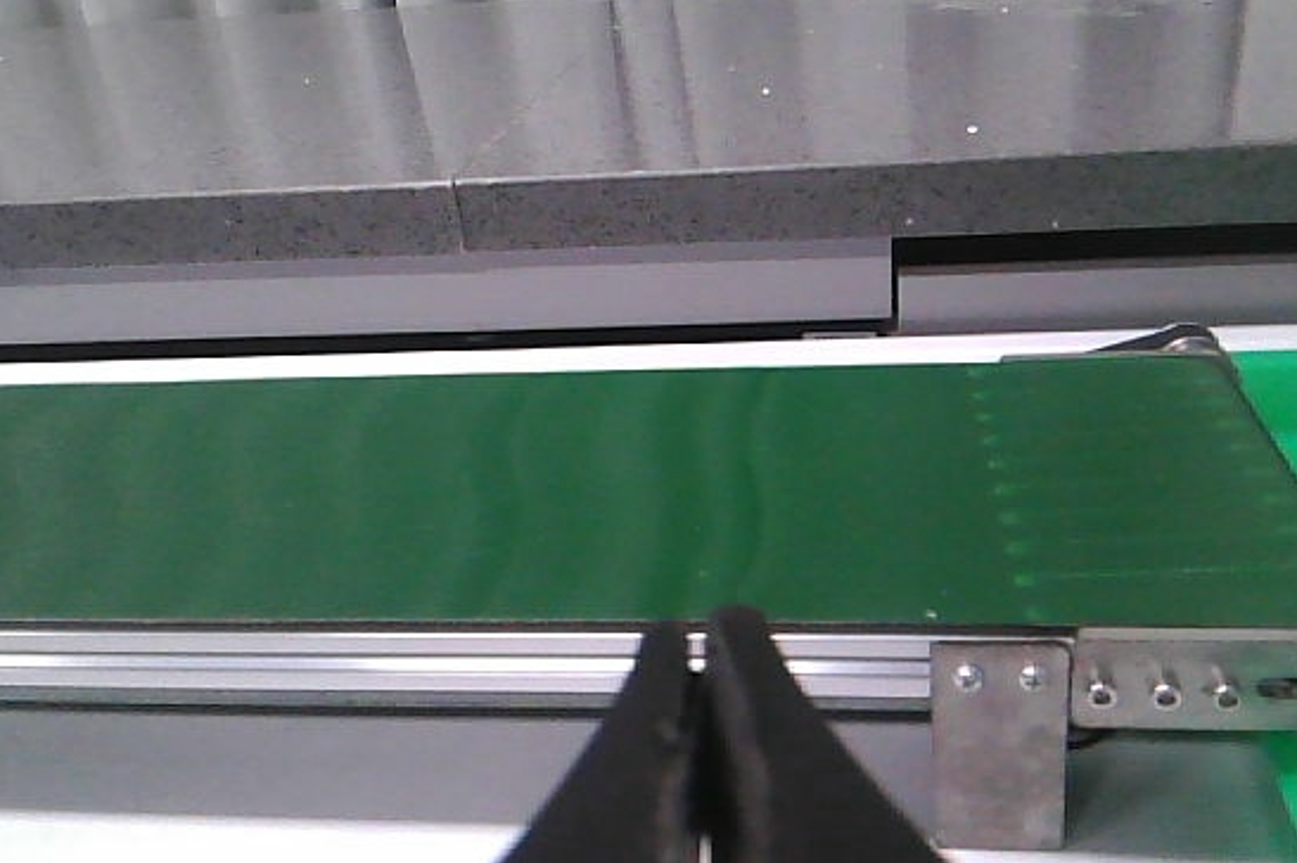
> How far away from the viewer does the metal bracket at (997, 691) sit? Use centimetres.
29.4 centimetres
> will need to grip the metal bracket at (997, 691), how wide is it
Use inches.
1.3 inches
